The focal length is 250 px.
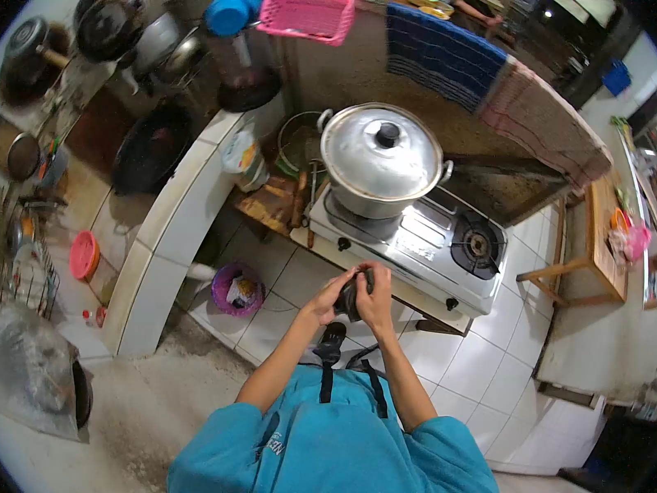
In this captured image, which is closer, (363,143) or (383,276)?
(383,276)

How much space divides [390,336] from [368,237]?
19.62 inches

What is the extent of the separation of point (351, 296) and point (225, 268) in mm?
972

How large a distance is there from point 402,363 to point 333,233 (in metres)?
0.48

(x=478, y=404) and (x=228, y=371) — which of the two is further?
(x=478, y=404)

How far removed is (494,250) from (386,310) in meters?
0.57

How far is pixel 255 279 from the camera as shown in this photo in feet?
4.36

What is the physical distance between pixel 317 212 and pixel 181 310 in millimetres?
1011

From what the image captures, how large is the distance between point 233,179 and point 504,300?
170.5 centimetres

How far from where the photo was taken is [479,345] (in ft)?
4.18

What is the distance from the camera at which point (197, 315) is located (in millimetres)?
1320

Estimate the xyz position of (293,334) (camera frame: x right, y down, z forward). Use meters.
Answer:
(-0.064, 0.161, 0.443)

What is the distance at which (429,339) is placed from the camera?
4.263ft

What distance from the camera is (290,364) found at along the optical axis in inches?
17.10

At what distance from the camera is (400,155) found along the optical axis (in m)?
0.56

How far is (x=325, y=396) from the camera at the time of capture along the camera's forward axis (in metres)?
0.44

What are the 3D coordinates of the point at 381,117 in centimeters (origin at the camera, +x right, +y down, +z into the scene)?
(13.8, -33.4, 58.4)

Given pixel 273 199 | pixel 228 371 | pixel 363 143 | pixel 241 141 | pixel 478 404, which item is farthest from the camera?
pixel 478 404

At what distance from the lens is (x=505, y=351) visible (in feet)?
4.15

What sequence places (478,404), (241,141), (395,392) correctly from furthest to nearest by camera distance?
(478,404), (241,141), (395,392)

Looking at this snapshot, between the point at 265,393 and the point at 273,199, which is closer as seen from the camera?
the point at 265,393

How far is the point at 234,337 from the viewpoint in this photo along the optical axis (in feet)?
4.33

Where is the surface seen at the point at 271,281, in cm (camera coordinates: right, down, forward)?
(-32.2, 19.9, 139.1)
